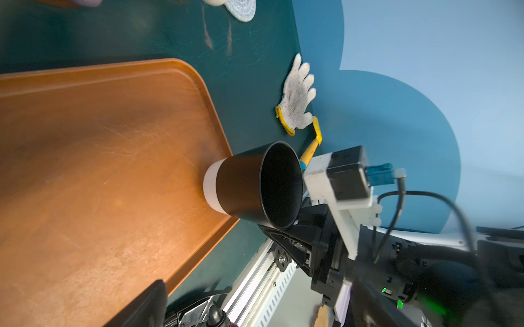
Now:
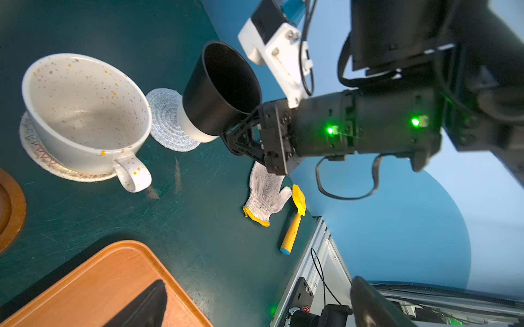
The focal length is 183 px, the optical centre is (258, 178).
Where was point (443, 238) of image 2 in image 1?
[437, 184]
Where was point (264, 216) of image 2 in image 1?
[291, 125]
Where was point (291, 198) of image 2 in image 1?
[311, 124]
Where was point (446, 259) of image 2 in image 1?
[433, 205]
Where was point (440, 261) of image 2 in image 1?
[426, 207]
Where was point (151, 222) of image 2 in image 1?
[206, 68]
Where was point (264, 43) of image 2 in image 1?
moved
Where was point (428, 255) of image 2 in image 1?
[418, 201]
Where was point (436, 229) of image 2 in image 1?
[434, 175]
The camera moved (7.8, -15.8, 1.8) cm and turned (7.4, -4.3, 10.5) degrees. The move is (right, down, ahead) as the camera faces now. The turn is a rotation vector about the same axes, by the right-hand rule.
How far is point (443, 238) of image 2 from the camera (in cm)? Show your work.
Match in image 1: (437, 184)
Lens distortion: small, but non-square pixels can throw off triangulation
Depth ≈ 46.3 cm
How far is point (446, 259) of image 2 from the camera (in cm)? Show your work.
Match in image 1: (433, 205)
Lens distortion: small, but non-square pixels can throw off triangulation
Depth ≈ 48.4 cm
